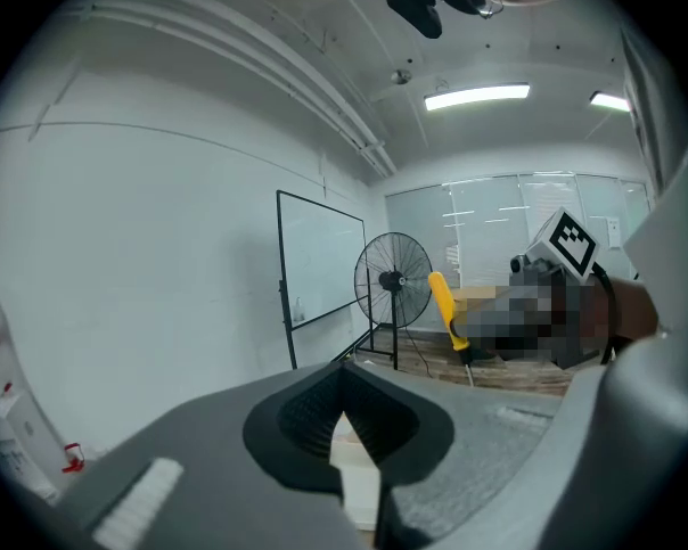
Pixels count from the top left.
Which is further into the scene, pixel (420, 241) or pixel (377, 153)? Answer in a sentence. Between pixel (420, 241) and pixel (377, 153), the one lying at greater depth is pixel (420, 241).
From where the camera stands, is pixel (278, 355) or pixel (435, 311) closer? Answer in a sentence. Of pixel (435, 311) and pixel (278, 355), the one nearer the lens is pixel (278, 355).
1.3 m — is pixel (330, 331) closer than that to the camera? No.
What's the distance from my viewpoint to pixel (465, 200)? A rough figure will do. Tell me briefly. The image puts pixel (465, 200) at a depth of 2.1 m.
